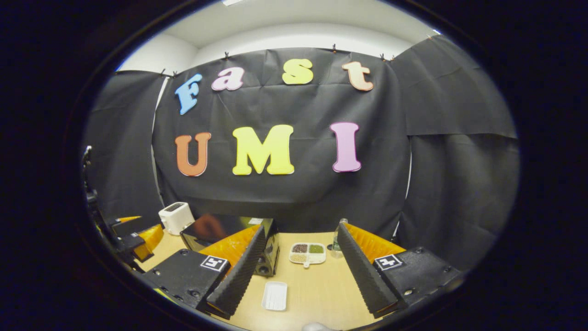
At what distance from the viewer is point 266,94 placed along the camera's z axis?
717mm

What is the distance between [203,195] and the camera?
0.770m

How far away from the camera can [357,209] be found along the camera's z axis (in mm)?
745

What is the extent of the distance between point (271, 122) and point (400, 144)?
2.388 feet

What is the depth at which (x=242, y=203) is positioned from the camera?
0.783 m

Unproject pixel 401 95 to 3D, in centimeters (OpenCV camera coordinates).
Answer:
(64.2, -50.7, 61.9)

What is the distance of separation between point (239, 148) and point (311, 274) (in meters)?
0.758

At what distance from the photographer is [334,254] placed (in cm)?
49.8

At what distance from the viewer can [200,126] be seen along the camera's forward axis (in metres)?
0.725

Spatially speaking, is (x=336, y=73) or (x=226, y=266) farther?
(x=336, y=73)

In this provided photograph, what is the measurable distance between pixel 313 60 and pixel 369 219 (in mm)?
1145

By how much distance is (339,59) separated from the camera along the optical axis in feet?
2.170

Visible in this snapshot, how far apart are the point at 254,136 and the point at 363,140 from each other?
0.569m

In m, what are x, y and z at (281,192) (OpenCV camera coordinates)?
(-0.079, 0.144, 0.765)

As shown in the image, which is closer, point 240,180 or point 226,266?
point 226,266

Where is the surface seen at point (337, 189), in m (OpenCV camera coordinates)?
(0.212, 0.120, 0.740)

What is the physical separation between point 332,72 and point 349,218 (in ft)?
3.153

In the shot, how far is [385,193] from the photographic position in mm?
717

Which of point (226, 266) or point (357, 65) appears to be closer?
point (226, 266)

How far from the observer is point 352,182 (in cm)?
73.0

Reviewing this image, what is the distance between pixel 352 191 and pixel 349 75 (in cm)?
75.6
